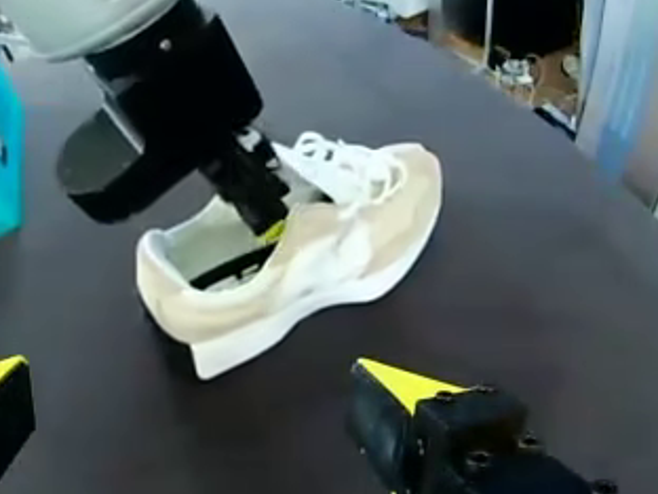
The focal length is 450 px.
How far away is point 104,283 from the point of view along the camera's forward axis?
40.0cm

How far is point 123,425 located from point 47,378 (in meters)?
0.093

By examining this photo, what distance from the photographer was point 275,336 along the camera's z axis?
0.349 meters

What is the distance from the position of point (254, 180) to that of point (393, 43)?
1.743 feet

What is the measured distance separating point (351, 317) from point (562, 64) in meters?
2.238

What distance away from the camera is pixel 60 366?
34.1cm

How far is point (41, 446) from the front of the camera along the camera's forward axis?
29.1 cm

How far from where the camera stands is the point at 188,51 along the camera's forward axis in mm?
179

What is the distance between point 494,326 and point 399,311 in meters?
0.085

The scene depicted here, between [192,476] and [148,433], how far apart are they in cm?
5.2

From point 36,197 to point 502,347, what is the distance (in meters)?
0.558

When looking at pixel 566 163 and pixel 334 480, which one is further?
pixel 566 163

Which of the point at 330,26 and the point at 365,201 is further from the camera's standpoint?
the point at 330,26

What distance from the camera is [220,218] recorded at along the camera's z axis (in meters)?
0.346

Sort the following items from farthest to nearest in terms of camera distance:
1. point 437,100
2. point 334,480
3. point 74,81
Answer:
point 74,81, point 437,100, point 334,480

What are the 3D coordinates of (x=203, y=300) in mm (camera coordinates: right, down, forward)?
(-82, 36, 286)

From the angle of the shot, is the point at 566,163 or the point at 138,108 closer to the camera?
the point at 138,108

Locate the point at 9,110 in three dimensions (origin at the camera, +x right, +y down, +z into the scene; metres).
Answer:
(-0.495, -0.213, 0.547)

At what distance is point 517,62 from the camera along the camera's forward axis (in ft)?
6.266

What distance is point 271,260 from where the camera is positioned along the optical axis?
30.2cm

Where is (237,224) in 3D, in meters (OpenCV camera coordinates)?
(-0.074, -0.018, 0.355)

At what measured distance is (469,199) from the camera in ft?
1.465

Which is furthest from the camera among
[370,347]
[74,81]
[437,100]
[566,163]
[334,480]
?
[74,81]
